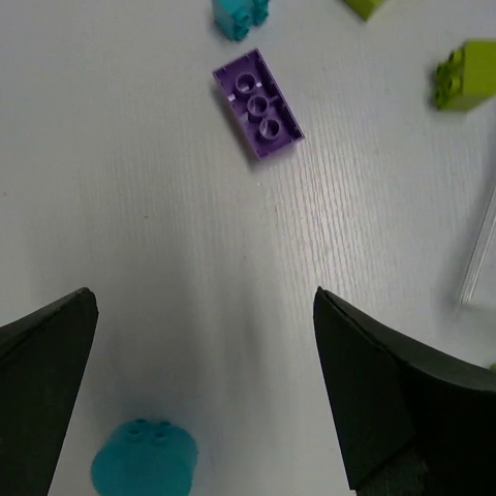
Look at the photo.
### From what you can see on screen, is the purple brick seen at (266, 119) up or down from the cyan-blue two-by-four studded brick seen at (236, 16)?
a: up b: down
b

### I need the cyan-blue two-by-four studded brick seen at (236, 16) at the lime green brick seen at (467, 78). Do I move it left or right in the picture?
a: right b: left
a

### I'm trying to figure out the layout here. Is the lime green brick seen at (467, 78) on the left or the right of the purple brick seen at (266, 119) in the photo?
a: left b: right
b

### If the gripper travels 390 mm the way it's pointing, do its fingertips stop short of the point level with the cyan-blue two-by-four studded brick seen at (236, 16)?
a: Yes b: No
b

